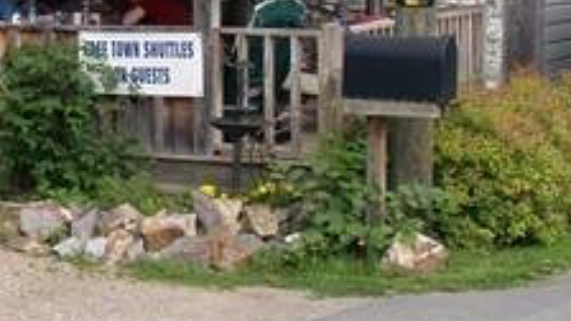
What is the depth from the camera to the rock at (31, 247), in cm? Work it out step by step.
Edges: (10, 241), (48, 252)
Actual size across the view ≈ 28.2 cm
Apparent size = √((48 - 10)² + (252 - 241)²) = 40 px
Focal length ≈ 1410 px
Distance = focal length × actual size / apparent size = 1410 × 28.2 / 40 = 994.0 cm
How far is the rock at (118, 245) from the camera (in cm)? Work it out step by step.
Edges: (115, 228), (115, 266)
Actual size across the view ≈ 27.1 cm
Apparent size = 266 - 228 = 38 px
Distance = focal length × actual size / apparent size = 1410 × 27.1 / 38 = 1005.6 cm
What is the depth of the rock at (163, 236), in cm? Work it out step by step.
Edges: (139, 230), (186, 230)
Actual size across the view ≈ 32.9 cm
Apparent size = 186 - 139 = 47 px
Distance = focal length × actual size / apparent size = 1410 × 32.9 / 47 = 987.0 cm
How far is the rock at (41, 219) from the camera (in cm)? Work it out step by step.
Edges: (17, 218), (71, 218)
Actual size across the view ≈ 39.2 cm
Apparent size = 71 - 17 = 54 px
Distance = focal length × actual size / apparent size = 1410 × 39.2 / 54 = 1023.6 cm
